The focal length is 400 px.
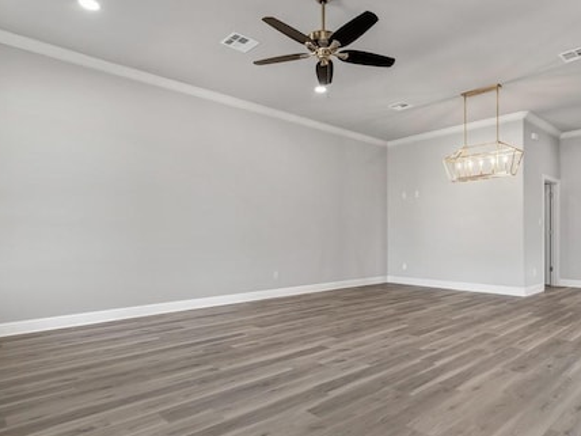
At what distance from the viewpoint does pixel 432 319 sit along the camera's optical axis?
477 cm

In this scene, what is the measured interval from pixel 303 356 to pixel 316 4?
308 cm

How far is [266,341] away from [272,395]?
1.32m

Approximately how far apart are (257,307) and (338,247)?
7.94 feet

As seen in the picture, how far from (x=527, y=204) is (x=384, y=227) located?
2.88 meters

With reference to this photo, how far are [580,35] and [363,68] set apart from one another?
227 cm

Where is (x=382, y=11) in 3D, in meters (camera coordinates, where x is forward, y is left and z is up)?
(3.53, -0.84, 1.87)

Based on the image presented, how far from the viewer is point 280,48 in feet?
14.3

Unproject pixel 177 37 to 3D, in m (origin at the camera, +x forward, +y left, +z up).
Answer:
(4.25, 1.17, 1.89)

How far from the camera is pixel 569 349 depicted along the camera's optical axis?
138 inches

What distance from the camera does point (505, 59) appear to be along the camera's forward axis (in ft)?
14.4

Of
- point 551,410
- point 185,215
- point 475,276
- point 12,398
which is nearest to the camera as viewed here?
point 551,410

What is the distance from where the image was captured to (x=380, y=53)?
4.37 meters

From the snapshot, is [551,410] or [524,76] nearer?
[551,410]

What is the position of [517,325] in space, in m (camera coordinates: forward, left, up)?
(4.42, -2.63, -1.24)

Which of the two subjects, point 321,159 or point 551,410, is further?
point 321,159

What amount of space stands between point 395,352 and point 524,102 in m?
4.61

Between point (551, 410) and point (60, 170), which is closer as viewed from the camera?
point (551, 410)

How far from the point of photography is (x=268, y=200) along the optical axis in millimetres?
6503

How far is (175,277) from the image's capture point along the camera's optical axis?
5.48 m

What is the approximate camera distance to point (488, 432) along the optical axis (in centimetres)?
208

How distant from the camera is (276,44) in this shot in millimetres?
4257

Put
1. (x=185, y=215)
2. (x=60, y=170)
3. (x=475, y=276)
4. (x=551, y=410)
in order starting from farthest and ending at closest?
(x=475, y=276)
(x=185, y=215)
(x=60, y=170)
(x=551, y=410)
